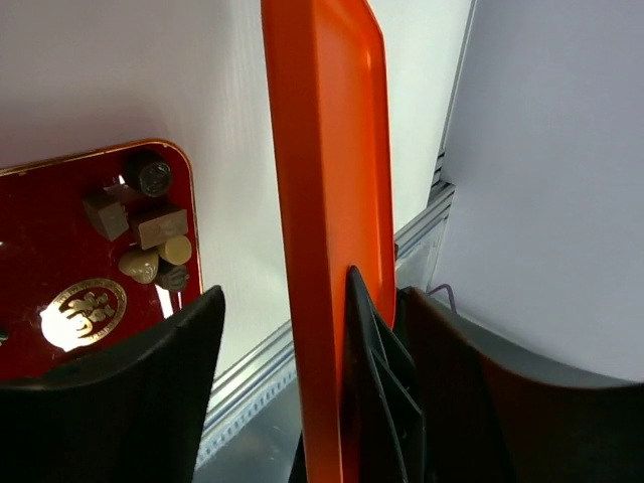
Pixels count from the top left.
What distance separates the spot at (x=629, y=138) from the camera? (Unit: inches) 21.6 inches
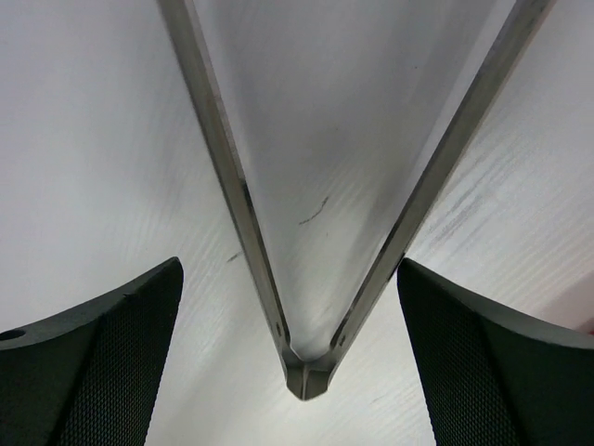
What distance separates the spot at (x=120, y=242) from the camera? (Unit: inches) 7.3 inches
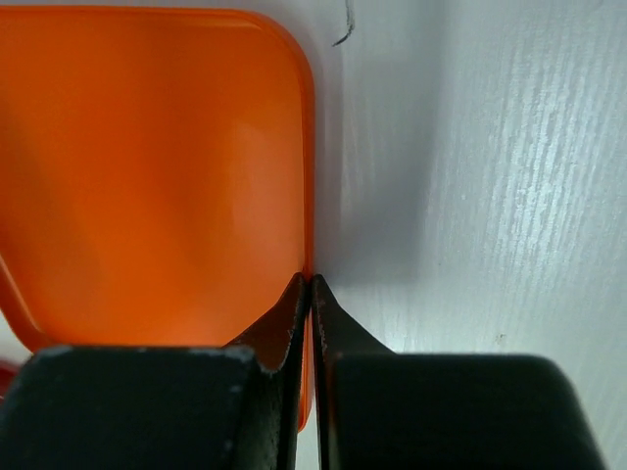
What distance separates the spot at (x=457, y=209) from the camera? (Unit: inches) 4.8 inches
